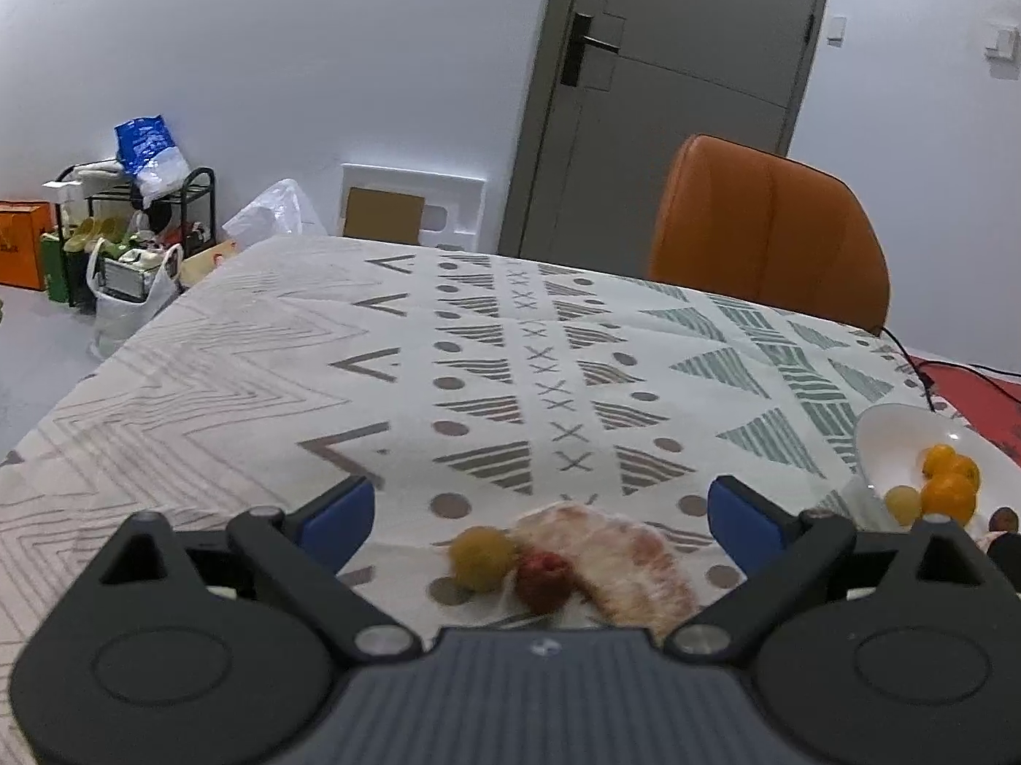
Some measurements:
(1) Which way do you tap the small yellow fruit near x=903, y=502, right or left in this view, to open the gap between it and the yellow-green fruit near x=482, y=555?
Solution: right
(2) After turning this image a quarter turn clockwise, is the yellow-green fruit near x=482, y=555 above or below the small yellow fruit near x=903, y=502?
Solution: above
